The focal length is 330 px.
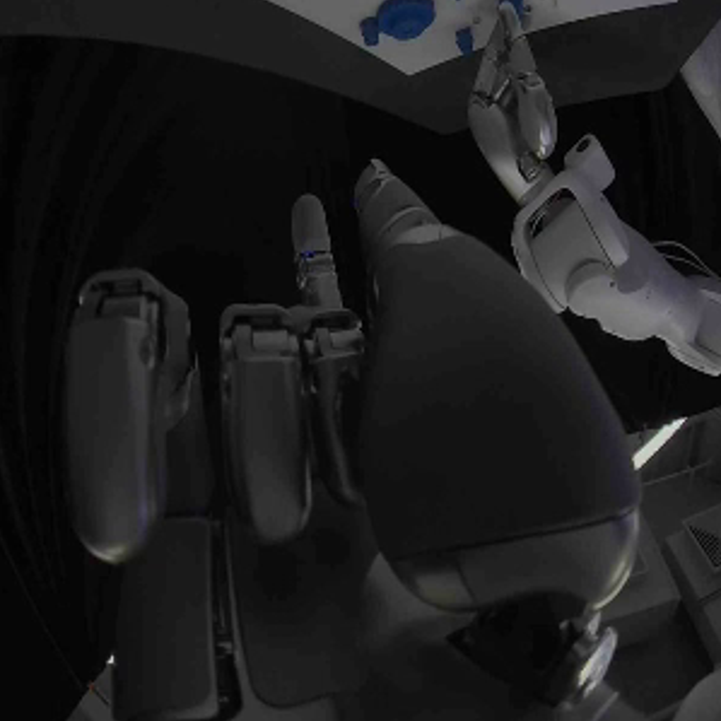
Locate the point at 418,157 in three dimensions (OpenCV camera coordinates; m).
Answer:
(0.191, -0.538, 0.972)

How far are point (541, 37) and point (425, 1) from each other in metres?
0.20

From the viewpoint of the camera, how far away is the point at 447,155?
95.2cm

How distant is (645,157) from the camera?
0.81 metres

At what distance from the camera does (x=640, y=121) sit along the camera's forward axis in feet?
2.54

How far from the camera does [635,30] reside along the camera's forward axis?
0.23 meters

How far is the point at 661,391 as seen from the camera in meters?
0.98

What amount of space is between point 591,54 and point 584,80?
0.13 metres

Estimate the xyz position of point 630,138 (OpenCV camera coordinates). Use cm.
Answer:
(101.0, -61.2, 80.5)

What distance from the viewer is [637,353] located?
96.2 centimetres

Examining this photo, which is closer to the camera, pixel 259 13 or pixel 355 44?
pixel 259 13

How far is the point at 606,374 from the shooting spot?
3.335 ft

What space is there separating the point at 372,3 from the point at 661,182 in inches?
51.99

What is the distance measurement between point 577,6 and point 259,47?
0.37m

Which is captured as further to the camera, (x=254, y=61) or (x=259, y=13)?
(x=254, y=61)

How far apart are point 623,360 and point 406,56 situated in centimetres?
118.8

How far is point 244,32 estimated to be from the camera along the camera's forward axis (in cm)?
25.0

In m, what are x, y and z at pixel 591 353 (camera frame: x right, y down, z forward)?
(0.844, 0.015, 1.006)

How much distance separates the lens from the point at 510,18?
20.4 cm

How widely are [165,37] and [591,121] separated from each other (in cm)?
126.5
